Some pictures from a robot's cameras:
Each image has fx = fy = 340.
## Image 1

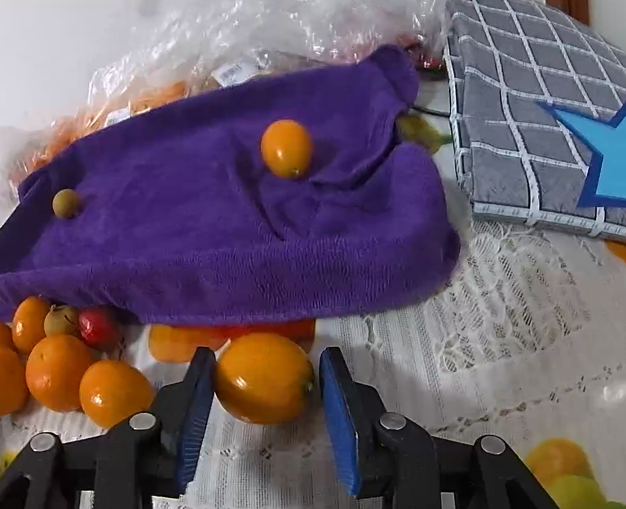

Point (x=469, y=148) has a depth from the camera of 16.8 cm.
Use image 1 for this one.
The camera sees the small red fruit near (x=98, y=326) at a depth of 13.9 cm.
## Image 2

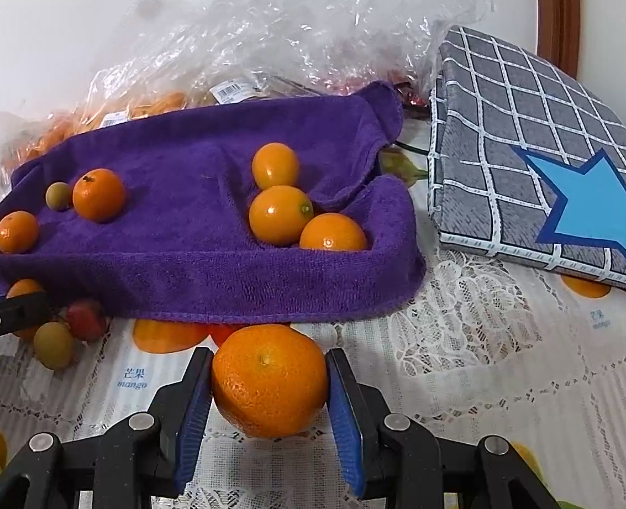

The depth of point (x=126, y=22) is 31.4 cm.
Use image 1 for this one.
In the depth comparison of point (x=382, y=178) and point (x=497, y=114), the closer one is point (x=382, y=178).
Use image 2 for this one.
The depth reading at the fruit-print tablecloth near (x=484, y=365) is 13.2 cm.
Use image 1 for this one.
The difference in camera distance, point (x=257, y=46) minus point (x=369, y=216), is 13.1 cm.
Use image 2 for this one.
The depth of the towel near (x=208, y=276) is 14.2 cm.
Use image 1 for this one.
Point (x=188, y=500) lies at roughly 9.5 cm from the camera.
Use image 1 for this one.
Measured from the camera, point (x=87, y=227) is 22.6 cm away.
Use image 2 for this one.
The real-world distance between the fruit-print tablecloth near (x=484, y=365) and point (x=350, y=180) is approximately 14.0 cm.
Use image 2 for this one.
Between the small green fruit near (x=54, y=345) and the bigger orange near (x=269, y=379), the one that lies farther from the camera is the small green fruit.
